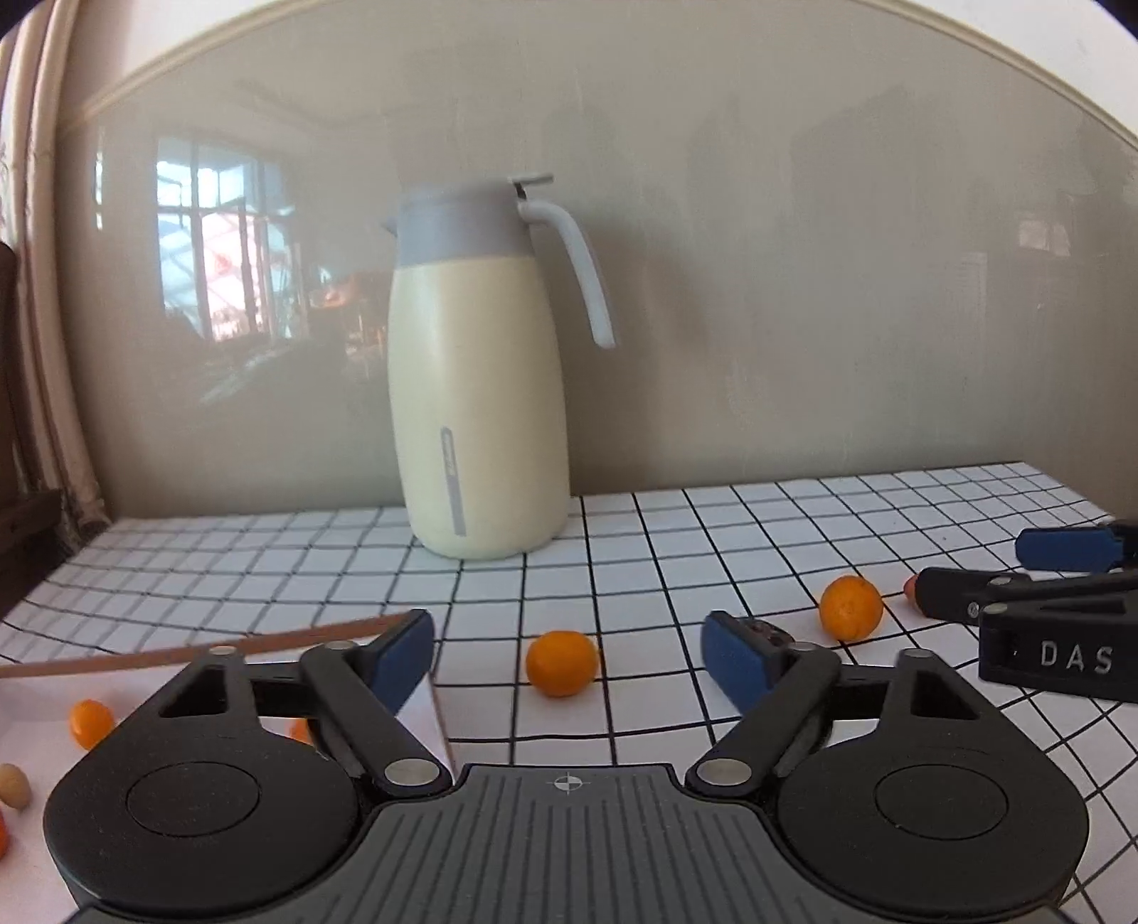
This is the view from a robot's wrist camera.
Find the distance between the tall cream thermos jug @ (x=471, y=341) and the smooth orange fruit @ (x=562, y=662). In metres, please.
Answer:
A straight line from the tall cream thermos jug @ (x=471, y=341) to the smooth orange fruit @ (x=562, y=662) would be 0.210 metres long.
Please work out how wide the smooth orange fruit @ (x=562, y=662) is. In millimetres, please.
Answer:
Side to side, the width of the smooth orange fruit @ (x=562, y=662) is about 36 millimetres.
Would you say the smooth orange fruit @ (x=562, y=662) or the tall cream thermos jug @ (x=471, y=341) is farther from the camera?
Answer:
Of the smooth orange fruit @ (x=562, y=662) and the tall cream thermos jug @ (x=471, y=341), the one with the larger depth is the tall cream thermos jug.
